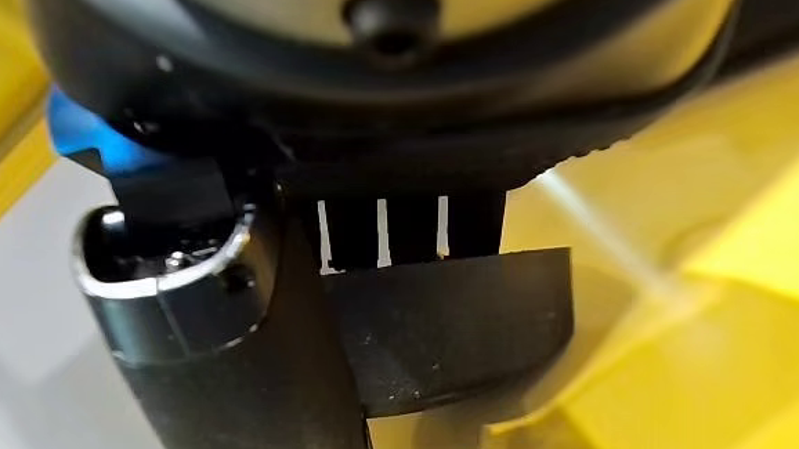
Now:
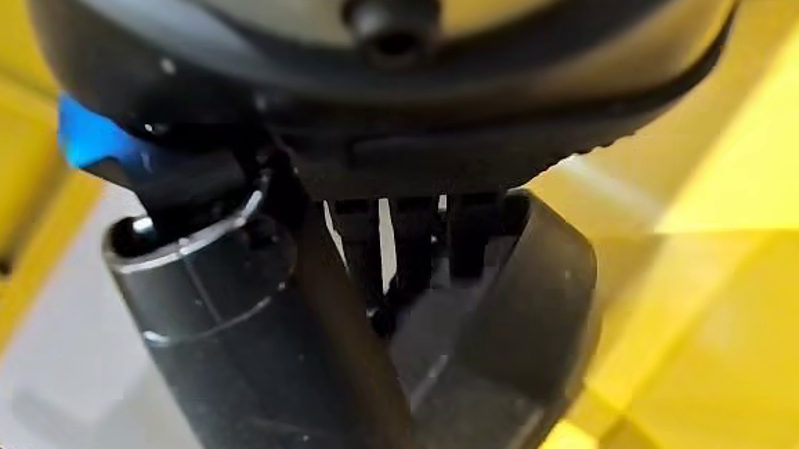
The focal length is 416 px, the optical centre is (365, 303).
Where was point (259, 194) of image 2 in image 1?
moved
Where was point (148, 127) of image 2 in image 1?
on the gripper
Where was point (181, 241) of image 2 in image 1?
moved
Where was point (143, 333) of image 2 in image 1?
on the gripper
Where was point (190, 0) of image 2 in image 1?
on the gripper
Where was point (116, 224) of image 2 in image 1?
on the gripper
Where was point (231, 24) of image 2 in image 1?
on the gripper
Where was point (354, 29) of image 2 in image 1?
on the gripper
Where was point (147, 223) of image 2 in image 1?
on the gripper
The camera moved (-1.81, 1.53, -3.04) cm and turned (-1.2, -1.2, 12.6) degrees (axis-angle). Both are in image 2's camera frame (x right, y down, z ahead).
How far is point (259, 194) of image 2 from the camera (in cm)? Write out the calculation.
Match in image 1: it moved, so can't triangulate
Estimated depth ≈ 5.8 cm
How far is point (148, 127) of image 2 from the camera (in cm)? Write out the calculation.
Match in image 1: it moves with the camera, so can't triangulate
Estimated depth ≈ 5.3 cm
